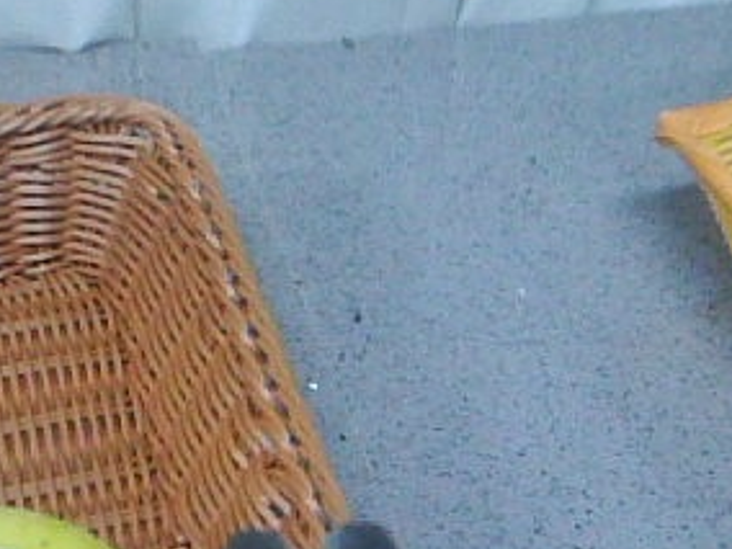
- So how far is the spot at pixel x=279, y=9 from the spot at pixel x=217, y=264? Report lengths in millimeters. Leave out the unit.
= 239
- Identify whichever of the spot at pixel x=478, y=333 and the spot at pixel x=640, y=21 lies farther from the camera.
= spot at pixel x=640, y=21
- How far is the spot at pixel x=640, y=21 away from the spot at pixel x=715, y=135? Report lengths in millimeters. Leave out the unit.
= 196
